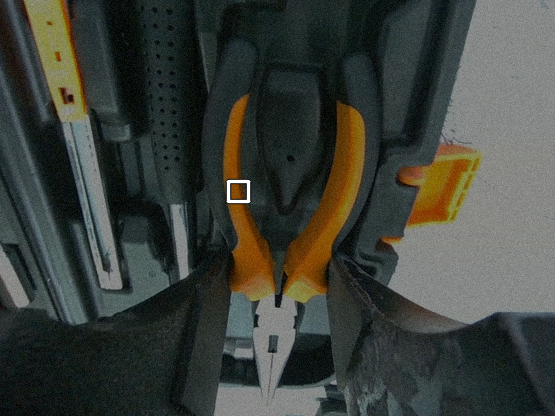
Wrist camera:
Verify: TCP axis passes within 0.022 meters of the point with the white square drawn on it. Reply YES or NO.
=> NO.
